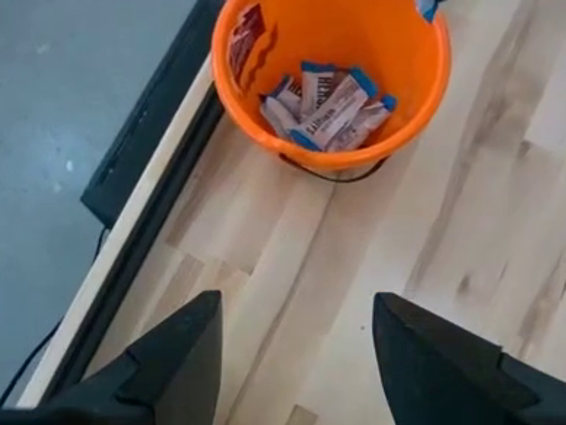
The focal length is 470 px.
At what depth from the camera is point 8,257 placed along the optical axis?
4.160ft

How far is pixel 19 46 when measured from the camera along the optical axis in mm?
1395

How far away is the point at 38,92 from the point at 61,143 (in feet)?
0.592

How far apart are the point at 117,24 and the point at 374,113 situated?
4.069 ft

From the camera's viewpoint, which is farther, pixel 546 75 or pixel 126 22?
pixel 126 22

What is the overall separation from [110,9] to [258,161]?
1.218m

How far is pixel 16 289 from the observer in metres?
1.251

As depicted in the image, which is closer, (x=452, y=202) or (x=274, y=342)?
(x=274, y=342)

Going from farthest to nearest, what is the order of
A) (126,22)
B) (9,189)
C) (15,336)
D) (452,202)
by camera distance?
(126,22) → (9,189) → (15,336) → (452,202)

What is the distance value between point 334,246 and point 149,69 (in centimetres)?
112.5

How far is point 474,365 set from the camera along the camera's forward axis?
0.072m

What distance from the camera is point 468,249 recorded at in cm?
45.0

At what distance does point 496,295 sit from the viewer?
44.2 centimetres

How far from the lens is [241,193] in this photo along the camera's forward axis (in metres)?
0.456

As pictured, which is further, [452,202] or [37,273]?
[37,273]

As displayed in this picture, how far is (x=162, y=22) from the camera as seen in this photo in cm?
141.0

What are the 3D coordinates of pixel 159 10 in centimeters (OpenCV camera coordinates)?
(-37.3, -60.4, 141.8)

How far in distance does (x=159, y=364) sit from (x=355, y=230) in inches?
15.46

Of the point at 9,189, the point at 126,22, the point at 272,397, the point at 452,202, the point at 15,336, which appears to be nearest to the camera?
the point at 272,397

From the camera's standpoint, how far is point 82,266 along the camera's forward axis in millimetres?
1264

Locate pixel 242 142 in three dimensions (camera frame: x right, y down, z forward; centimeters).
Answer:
(-4.0, -6.8, 46.6)

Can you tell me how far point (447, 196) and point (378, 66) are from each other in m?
0.138

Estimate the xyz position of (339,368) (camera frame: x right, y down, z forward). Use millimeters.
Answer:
(50, 142, 427)
